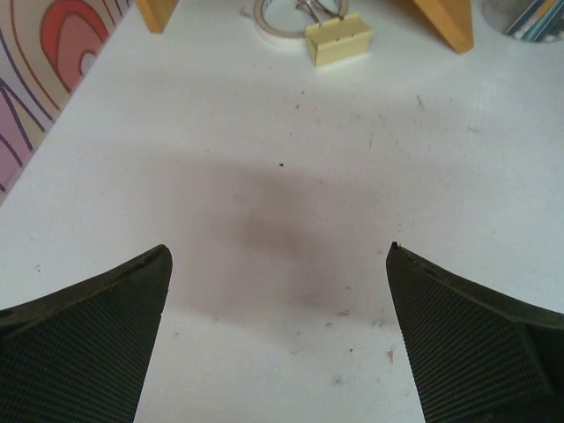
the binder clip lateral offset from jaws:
Right: 46 millimetres.
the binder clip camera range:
291 millimetres.
